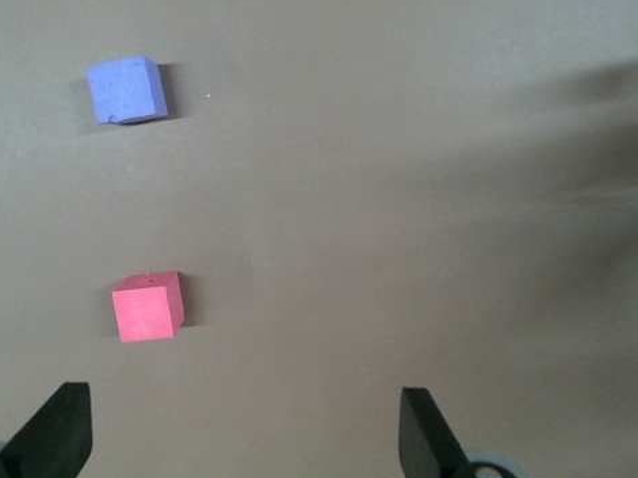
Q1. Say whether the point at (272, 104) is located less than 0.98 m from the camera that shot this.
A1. yes

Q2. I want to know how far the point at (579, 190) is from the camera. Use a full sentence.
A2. The camera is separated from the point at (579, 190) by 62.1 cm.

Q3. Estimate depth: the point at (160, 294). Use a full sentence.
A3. Along the camera's viewing axis, the point at (160, 294) is 55.7 cm out.

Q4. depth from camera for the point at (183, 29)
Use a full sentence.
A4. Measured from the camera, the point at (183, 29) is 55.8 cm away.

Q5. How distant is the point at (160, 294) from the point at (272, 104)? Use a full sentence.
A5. Measured point to point, the point at (272, 104) and the point at (160, 294) are 24.2 cm apart.

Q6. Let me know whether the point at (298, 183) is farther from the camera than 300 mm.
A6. yes

